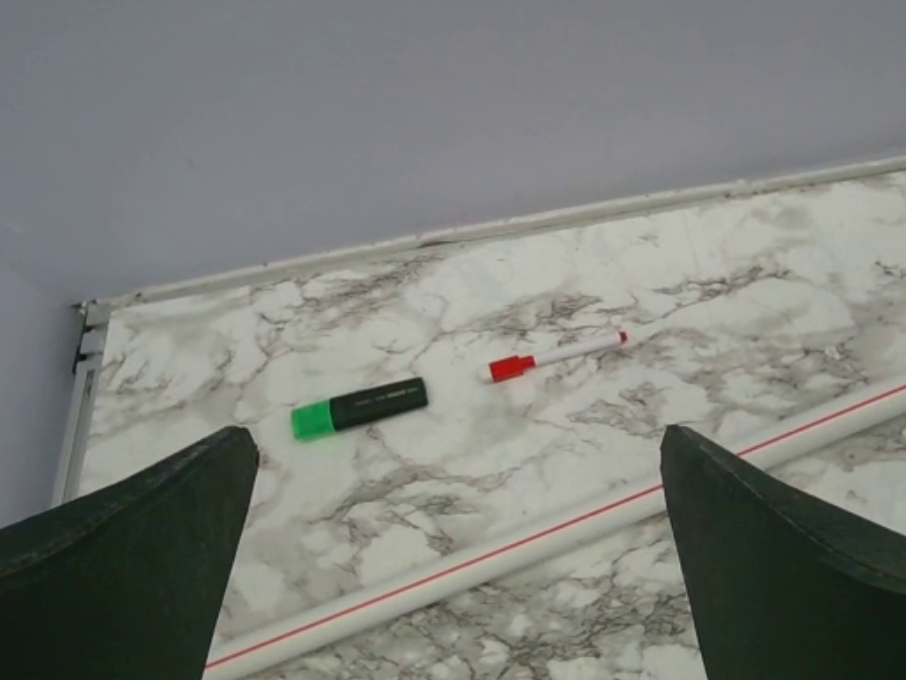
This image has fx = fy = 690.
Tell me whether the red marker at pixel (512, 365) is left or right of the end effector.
right
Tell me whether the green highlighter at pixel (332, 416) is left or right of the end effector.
left
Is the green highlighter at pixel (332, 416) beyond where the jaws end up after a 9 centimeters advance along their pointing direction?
yes
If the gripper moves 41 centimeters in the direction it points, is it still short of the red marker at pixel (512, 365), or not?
no
